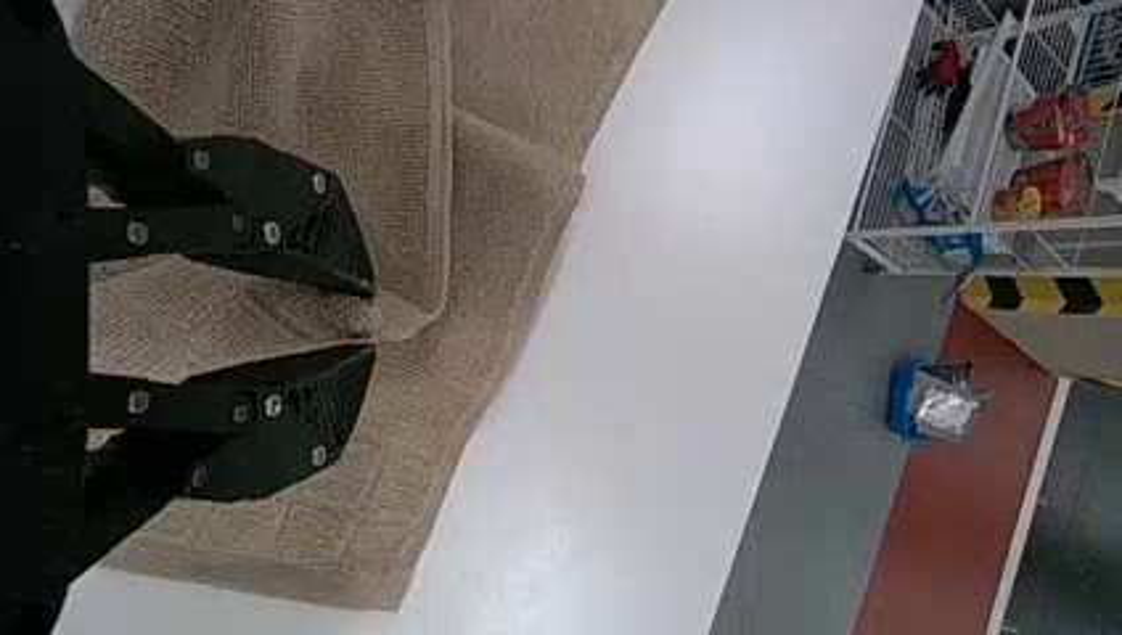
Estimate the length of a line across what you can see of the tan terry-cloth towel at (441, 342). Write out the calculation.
Physical size ≈ 21.5 cm
Opposite edges: (246, 589), (576, 172)
Size in the image = sqrt((576 - 246)^2 + (589 - 172)^2) = 532 px
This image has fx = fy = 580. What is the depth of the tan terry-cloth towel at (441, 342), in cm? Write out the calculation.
Distance from the camera = focal length * physical size / size in the image = 580 * 21.5 / 532 = 23.4 cm
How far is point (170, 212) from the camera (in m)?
0.124
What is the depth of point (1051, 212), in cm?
122.2
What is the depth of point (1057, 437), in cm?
232.7
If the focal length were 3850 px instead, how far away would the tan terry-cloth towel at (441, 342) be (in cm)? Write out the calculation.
Distance from the camera = focal length * physical size / size in the image = 3850 * 21.5 / 532 = 155.6 cm
